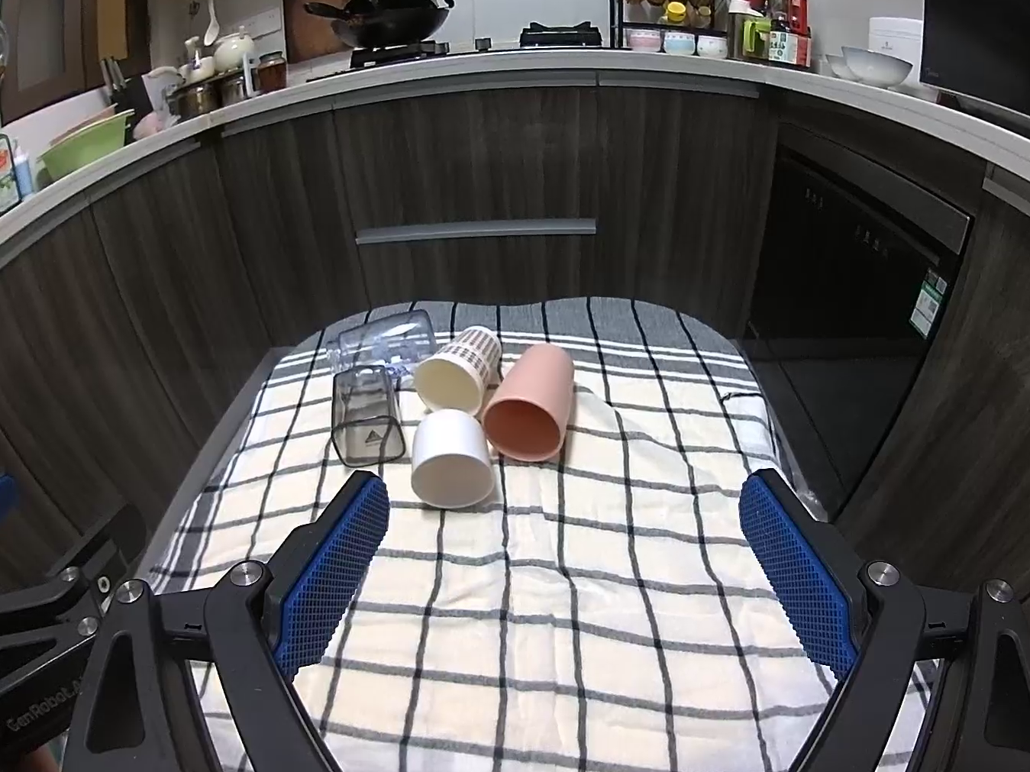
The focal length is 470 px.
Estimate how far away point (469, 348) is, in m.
0.476
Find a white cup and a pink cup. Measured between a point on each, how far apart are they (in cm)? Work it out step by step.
White cup: at (452, 469), depth: about 35.9 cm
Pink cup: at (524, 418), depth: about 43.6 cm
Gap in the image plane: about 6.1 cm
Depth gap = 43.6 - 35.9 = 7.7 cm
Total distance = sqrt(gap in the image plane^2 + depth gap^2) = sqrt(6.1^2 + 7.7^2) = 9.8 cm
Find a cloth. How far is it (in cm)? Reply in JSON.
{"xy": [584, 639], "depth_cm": 28.6}
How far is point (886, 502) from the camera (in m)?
0.566
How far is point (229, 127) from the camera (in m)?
0.874
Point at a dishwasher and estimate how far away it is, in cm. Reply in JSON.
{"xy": [860, 253], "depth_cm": 64.8}
